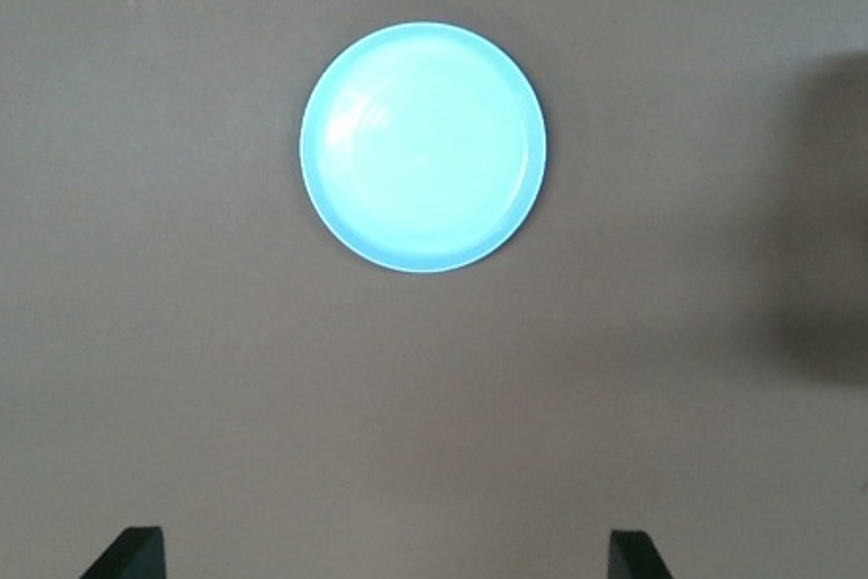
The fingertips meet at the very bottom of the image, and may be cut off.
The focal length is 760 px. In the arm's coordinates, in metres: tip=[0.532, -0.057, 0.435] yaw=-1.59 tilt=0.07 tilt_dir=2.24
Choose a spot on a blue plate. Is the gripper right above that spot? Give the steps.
Blue plate: at (424, 150)
Where the gripper would land: (451, 292)
Gap right in the image ≈ -0.019 m
Gap up in the image ≈ 0.112 m
Image right, in the arm's axes = (cos(yaw), sin(yaw)) = (cos(-1.59), sin(-1.59)) = (-0.019, -1.000)
Image up, in the arm's axes = (-sin(yaw), cos(yaw)) = (1.000, -0.019)
Move = gap right × image right + gap up × image up = -0.019 × (-0.019, -1.000) + 0.112 × (1.000, -0.019) = (0.112, 0.017) m
Goal = tip + move = (0.532, -0.057) + (0.112, 0.017) = (0.644, -0.040) m
Length of the move = √(0.112² + 0.017²) = 0.113 m
Lined up (within 0.02 m)? 0.113 ≥ 0.02, so no
